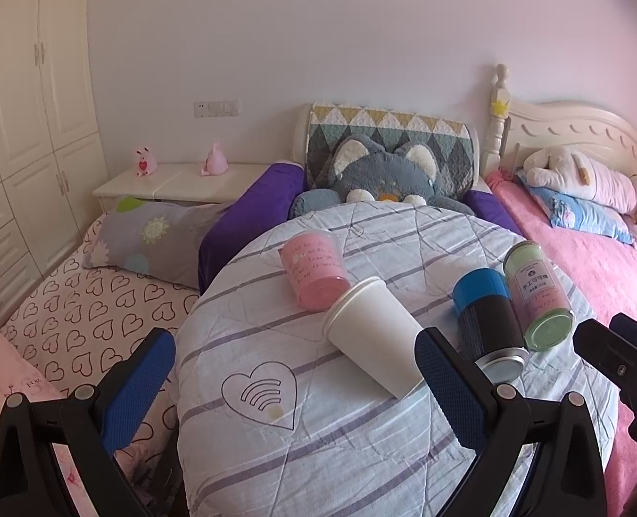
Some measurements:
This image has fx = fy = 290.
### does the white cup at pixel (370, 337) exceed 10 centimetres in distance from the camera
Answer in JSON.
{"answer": true}

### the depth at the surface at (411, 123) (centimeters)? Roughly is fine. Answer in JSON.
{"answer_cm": 103}

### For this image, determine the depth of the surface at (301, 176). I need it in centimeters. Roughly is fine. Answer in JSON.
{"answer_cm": 106}

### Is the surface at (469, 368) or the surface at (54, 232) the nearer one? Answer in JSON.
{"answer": "surface at (469, 368)"}

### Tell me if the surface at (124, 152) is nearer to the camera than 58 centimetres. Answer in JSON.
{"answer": false}

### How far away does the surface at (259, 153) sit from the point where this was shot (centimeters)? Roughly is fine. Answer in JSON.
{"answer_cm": 134}

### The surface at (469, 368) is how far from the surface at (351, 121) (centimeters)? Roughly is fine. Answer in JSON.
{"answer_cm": 112}

